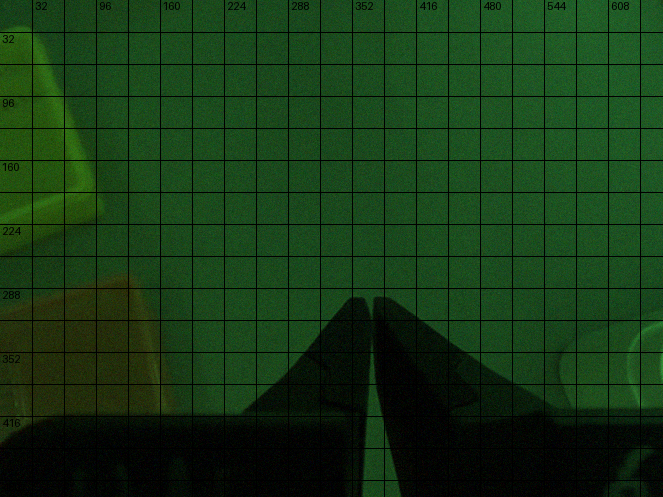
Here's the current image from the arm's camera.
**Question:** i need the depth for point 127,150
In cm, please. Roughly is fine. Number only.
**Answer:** 31

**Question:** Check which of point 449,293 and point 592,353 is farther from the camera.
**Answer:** point 449,293

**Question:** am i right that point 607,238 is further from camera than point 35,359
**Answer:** yes

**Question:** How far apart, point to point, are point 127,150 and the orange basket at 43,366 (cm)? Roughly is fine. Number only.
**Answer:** 15

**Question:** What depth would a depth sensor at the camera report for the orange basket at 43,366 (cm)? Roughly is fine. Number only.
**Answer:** 27

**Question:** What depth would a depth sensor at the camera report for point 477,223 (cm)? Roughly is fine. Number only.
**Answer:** 31

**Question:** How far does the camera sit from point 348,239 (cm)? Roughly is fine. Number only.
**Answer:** 30

